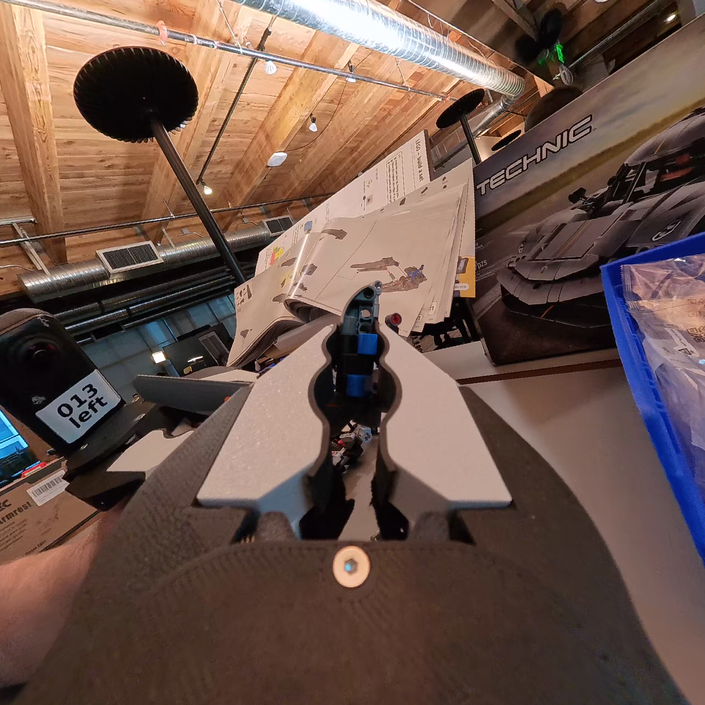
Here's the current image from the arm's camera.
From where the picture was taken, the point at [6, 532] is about 57.5 centimeters away.
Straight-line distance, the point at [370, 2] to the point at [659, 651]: 345.5 centimeters.
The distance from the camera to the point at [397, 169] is 49.3 centimeters.
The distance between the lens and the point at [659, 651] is 12.9 centimeters.
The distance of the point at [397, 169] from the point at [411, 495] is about 53.8 centimeters.
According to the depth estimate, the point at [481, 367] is 48.0 centimeters from the camera.
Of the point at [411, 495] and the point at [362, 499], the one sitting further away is the point at [362, 499].
